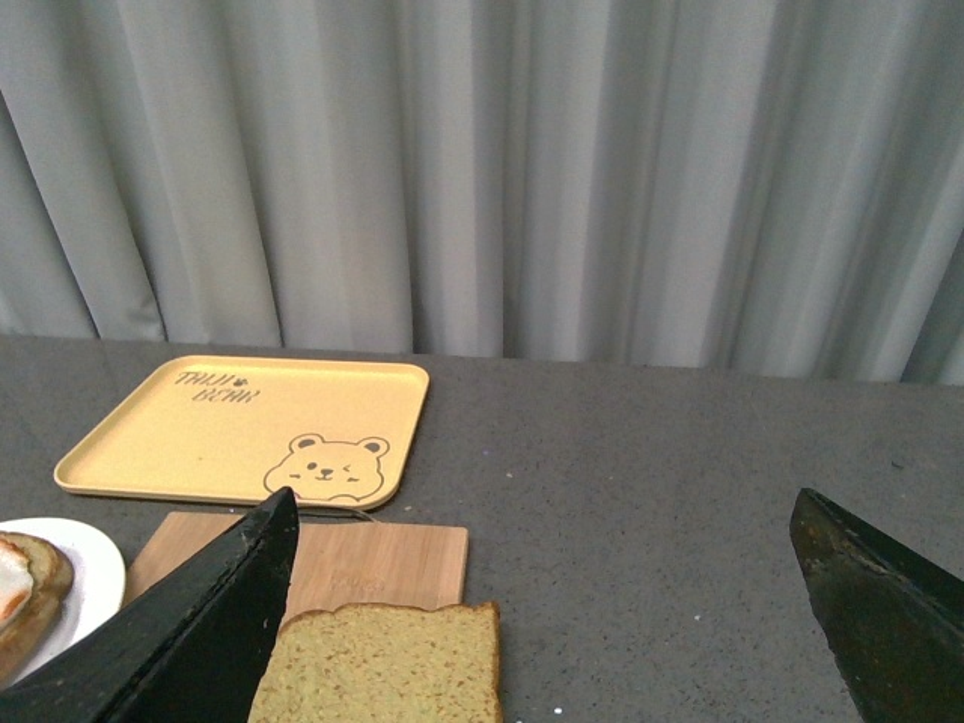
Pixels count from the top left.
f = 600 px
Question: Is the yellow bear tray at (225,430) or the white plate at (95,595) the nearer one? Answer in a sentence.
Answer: Weighing the yellow bear tray at (225,430) against the white plate at (95,595) for camera distance, the nearer is the white plate.

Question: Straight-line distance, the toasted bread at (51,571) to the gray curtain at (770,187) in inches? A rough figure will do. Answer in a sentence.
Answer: The actual distance between the toasted bread at (51,571) and the gray curtain at (770,187) is close to 28 inches.

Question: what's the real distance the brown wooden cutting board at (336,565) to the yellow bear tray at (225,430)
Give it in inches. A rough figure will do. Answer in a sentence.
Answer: A string stretched from the brown wooden cutting board at (336,565) to the yellow bear tray at (225,430) would measure 9 inches.

